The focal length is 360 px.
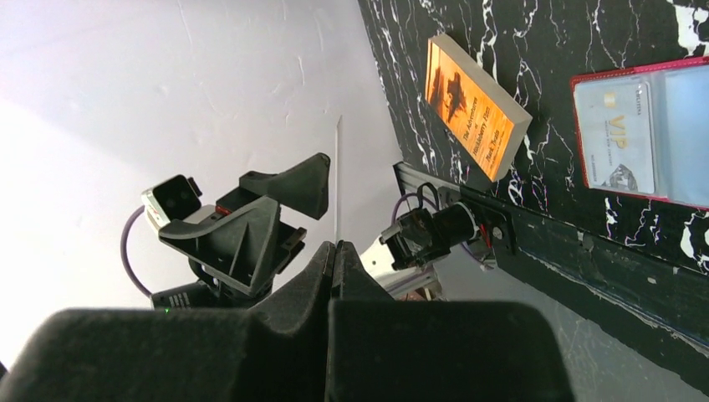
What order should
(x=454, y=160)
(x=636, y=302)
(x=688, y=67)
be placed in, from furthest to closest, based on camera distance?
(x=454, y=160) → (x=636, y=302) → (x=688, y=67)

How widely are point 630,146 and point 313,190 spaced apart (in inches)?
10.54

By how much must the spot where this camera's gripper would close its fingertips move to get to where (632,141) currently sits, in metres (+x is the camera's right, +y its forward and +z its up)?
(0.221, 0.127, 0.066)

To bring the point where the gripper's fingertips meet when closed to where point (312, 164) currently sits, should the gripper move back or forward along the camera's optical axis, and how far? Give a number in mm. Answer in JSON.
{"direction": "forward", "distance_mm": 193}

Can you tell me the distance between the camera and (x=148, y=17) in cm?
66.0

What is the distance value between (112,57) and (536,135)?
72.4 cm

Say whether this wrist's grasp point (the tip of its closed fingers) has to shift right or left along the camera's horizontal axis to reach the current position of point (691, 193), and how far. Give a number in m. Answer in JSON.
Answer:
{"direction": "right", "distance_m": 0.243}

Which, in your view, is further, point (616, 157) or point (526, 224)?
point (526, 224)

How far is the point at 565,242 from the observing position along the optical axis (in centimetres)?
41.5

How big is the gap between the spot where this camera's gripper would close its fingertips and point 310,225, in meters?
0.705

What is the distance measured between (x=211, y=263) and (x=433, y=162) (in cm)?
46.6

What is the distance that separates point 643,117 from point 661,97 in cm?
1.9

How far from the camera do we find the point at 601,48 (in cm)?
28.2

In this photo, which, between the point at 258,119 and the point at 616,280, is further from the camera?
the point at 258,119

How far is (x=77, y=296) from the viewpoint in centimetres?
74.4

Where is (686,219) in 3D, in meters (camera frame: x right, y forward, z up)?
(0.250, 0.271, -0.011)

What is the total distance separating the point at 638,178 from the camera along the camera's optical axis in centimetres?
28.3

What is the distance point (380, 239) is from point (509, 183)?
0.677 ft

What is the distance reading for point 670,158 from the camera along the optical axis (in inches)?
10.06

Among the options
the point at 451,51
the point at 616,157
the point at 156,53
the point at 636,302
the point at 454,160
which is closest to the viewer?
the point at 616,157

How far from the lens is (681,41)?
9.09 inches

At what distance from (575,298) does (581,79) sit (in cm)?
25.8

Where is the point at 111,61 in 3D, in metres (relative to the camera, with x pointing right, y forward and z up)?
(-0.449, 0.661, 0.264)

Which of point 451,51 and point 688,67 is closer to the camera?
point 688,67

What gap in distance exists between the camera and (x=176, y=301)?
354 mm

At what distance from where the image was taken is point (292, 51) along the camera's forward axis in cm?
74.3

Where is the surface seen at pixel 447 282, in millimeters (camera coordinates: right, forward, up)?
(218, 852, -183)
